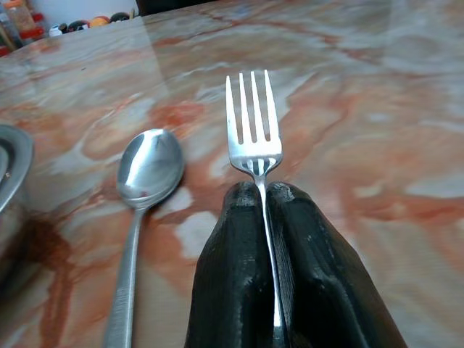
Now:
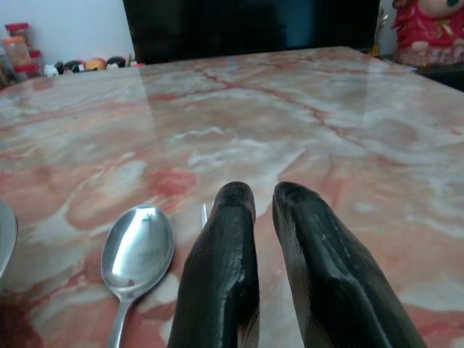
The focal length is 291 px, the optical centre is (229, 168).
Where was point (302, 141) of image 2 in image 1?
[312, 66]
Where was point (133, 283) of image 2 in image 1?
[146, 194]
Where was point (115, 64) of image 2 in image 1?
[119, 20]
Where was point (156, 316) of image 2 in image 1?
[170, 221]
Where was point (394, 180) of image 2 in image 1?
[409, 91]
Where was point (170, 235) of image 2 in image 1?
[179, 152]
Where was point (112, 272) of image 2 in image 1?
[126, 187]
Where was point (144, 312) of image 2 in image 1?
[159, 219]
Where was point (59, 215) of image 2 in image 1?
[75, 150]
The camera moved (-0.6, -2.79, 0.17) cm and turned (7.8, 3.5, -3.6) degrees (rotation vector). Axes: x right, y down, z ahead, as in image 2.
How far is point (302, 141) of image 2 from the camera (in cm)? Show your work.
Same point in image 1: (312, 66)
Lens distortion: small
Corrected for the turn = (312, 66) rotated by (-7.8, -3.5, 3.6) degrees = (295, 114)
Parallax in y = 114 − 141 = -27 px
Pixels from centre = 114 − 168 = -54 px
Depth = (focal length × move down − pixels from centre × move ahead) / parallax = (291 × (-2.79) − (-54) × 0.17) / (-27) = (-811.89 − (-9.18)) / (-27) = -802.71 / (-27) = 29.7 cm
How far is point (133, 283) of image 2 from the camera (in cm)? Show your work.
Same point in image 1: (146, 194)
Lens distortion: small
Corrected for the turn = (146, 194) rotated by (-7.8, -3.5, 3.6) degrees = (122, 229)
Parallax in y = 229 − 283 = -54 px
Pixels from centre = 229 − 168 = 61 px
Depth = (focal length × move down − pixels from centre × move ahead) / parallax = (291 × (-2.79) − 61 × 0.17) / (-54) = (-811.89 − 10.37) / (-54) = -822.26 / (-54) = 15.2 cm
